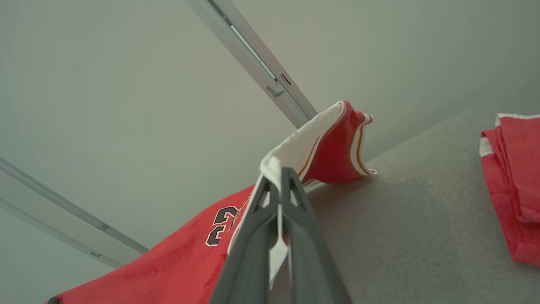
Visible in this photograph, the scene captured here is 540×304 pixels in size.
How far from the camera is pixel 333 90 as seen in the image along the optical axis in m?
0.598

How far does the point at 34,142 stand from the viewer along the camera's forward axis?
78.5cm

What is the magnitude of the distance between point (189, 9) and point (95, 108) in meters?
0.408

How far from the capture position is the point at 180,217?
3.073 ft

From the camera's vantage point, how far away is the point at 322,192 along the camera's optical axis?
40.2cm

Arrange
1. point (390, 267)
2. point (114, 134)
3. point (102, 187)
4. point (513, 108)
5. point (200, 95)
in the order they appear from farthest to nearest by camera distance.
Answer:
point (102, 187) → point (114, 134) → point (200, 95) → point (513, 108) → point (390, 267)

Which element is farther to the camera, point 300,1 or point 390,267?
point 300,1

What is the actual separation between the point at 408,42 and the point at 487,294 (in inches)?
19.69

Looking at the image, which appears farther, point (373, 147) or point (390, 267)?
point (373, 147)

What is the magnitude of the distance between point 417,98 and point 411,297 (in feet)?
1.672

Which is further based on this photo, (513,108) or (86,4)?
(86,4)

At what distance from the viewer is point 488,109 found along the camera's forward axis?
12.33 inches

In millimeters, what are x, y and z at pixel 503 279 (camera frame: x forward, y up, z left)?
(181, -102, -187)

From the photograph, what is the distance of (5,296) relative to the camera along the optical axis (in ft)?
2.298

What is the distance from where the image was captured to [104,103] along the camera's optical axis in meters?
0.672

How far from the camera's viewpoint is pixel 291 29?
52.9 cm

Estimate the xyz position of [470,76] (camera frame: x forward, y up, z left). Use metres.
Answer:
(0.542, 0.173, -0.461)

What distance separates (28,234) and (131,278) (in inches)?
36.03

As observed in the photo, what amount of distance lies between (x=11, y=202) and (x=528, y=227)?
131.6 cm

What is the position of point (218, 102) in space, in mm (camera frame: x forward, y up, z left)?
(635, 127, 134)

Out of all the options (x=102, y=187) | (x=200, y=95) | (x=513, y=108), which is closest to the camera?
(x=513, y=108)

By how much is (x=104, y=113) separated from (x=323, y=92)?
0.619m

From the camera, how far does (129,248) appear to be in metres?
1.085
